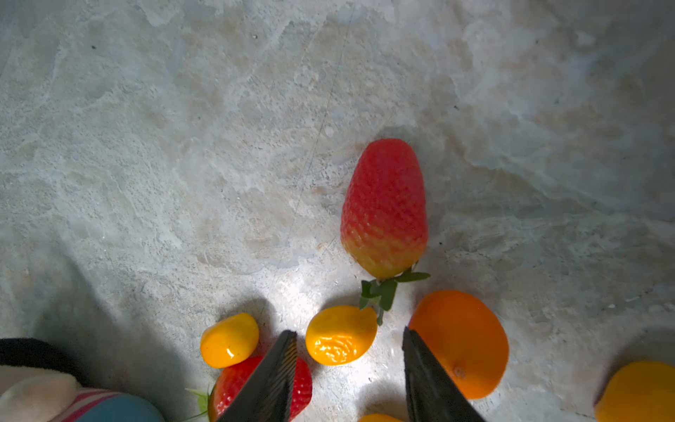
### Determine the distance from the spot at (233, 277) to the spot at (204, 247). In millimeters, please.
28 millimeters.

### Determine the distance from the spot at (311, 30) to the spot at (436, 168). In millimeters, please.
99 millimeters.

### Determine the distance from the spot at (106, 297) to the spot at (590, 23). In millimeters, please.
327 millimeters.

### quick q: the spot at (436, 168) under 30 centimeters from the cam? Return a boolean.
True

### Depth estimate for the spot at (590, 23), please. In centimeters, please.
10.4 centimeters.

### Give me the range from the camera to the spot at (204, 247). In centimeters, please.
15.6 centimeters.

